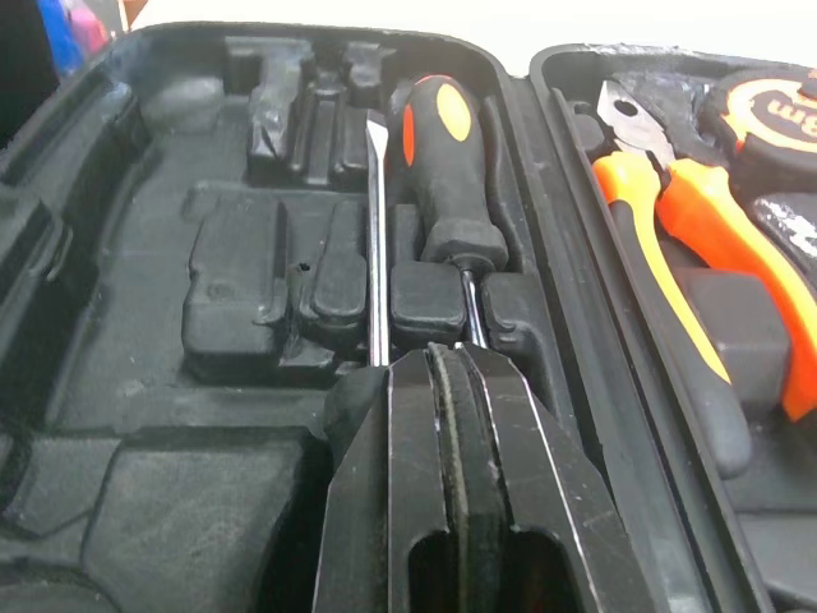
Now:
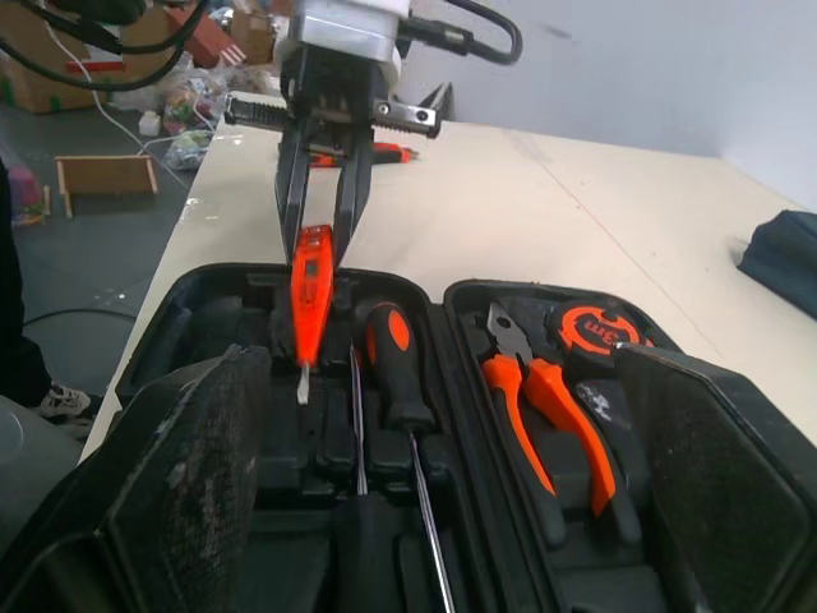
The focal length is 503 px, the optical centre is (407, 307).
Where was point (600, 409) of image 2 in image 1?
[800, 238]
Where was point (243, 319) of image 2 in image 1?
[224, 112]
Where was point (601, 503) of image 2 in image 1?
[808, 394]
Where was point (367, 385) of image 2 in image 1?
[398, 197]
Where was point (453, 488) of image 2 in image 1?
[538, 362]
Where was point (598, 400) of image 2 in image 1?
[795, 224]
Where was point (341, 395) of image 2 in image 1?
[355, 210]
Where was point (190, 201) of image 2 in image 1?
out of view
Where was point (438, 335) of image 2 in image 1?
[518, 119]
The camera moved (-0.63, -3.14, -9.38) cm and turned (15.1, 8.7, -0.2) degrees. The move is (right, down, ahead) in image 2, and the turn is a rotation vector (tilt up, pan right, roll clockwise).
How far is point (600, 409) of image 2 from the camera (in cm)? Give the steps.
In image 1: (800, 238)
Lens distortion: small
Without the rotation = (800, 238) rotated by (-15.1, -8.7, 0.2) degrees = (689, 373)
Shift in x = 689 − 600 = 89 px
Pixels from centre = 689 − 407 = 282 px
Depth = (focal length × move right − pixels from centre × move ahead) ÷ shift = (503 × (-0.63) − 282 × (-9.38)) ÷ 89 = (-316.89 − (-2645.16)) ÷ 89 = 2328.27 ÷ 89 = 26.2 cm
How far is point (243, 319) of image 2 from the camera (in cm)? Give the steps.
In image 1: (224, 112)
Lens distortion: small
Without the rotation = (224, 112) rotated by (-15.1, -8.7, 0.2) degrees = (148, 245)
Shift in x = 148 − 243 = -95 px
Pixels from centre = 148 − 407 = -259 px
Depth = (focal length × move right − pixels from centre × move ahead) ÷ shift = (503 × (-0.63) − (-259) × (-9.38)) ÷ (-95) = (-316.89 − 2429.42) ÷ (-95) = -2746.31 ÷ (-95) = 28.9 cm
